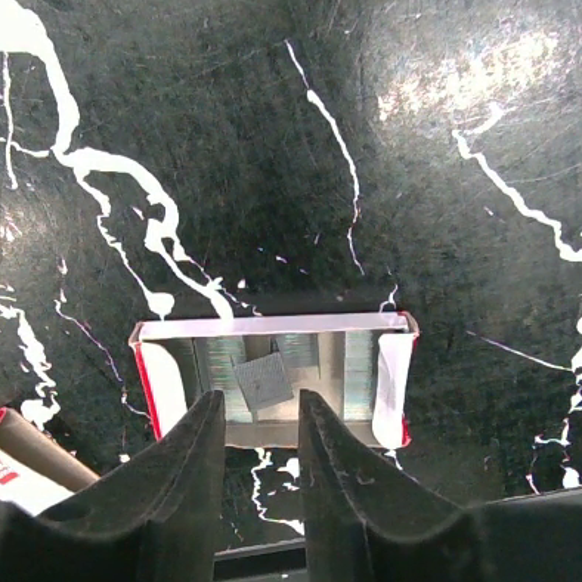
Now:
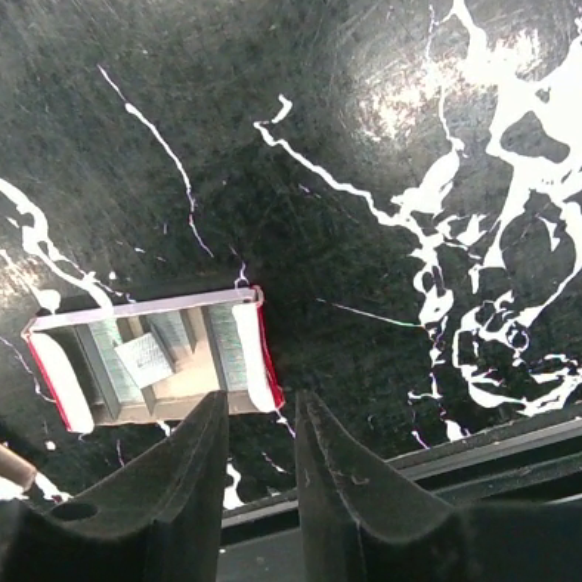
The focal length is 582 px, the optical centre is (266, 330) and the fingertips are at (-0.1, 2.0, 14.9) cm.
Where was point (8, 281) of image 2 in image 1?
[116, 278]
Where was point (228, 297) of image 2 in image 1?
[375, 323]
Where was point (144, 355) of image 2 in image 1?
[264, 375]
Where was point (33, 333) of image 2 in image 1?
[143, 342]
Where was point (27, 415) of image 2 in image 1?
[105, 425]
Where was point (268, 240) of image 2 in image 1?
[431, 262]
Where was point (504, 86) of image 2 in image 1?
out of view
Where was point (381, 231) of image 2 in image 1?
[560, 266]
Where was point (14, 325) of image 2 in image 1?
[112, 328]
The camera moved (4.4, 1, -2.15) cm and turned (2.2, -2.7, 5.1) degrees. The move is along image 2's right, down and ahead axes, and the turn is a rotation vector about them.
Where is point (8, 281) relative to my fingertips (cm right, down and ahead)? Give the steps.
Same point in image 1: (116, 278)
Lens distortion: small
Corrected for the turn = (116, 278) rotated by (-2.2, 2.7, -5.1) degrees = (142, 313)
Shift in x = 142 − 8 = 134 px
Pixels from centre = 142 − 266 = -124 px
Depth = (focal length × move right − pixels from centre × move ahead) / shift = (582 × 4.4 − (-124) × (-2.15)) / 134 = (2560.8 − 266.6) / 134 = 2294.2 / 134 = 17.1 cm
Right of the camera = (x − centre x) × depth / focal length = (8 − 266) × 17.1 / 582 = -7.6 cm
Down from the camera = (y − centre y) × depth / focal length = (281 − 330) × 17.1 / 582 = -1.4 cm
From the fingertips = (right, down, depth) − fingertips = (-7.6, -1.4, 17.1) − (-0.1, 2.0, 14.9) = (-7.5, -3.4, 2.2) cm
Would closing now pinch that exact spot? no
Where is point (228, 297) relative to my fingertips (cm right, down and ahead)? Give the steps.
Same point in image 1: (375, 323)
Lens distortion: small
Corrected for the turn = (375, 323) rotated by (-2.2, 2.7, -5.1) degrees = (404, 334)
Shift in x = 404 − 228 = 176 px
Pixels from centre = 404 − 266 = 138 px
Depth = (focal length × move right − pixels from centre × move ahead) / shift = (582 × 4.4 − 138 × (-2.15)) / 176 = (2560.8 − (-296.7)) / 176 = 2857.5 / 176 = 16.2 cm
Right of the camera = (x − centre x) × depth / focal length = (228 − 266) × 16.2 / 582 = -1.1 cm
Down from the camera = (y − centre y) × depth / focal length = (297 − 330) × 16.2 / 582 = -0.9 cm
From the fingertips = (right, down, depth) − fingertips = (-1.1, -0.9, 16.2) − (-0.1, 2.0, 14.9) = (-1.0, -2.9, 1.3) cm
Would closing now pinch that exact spot? no
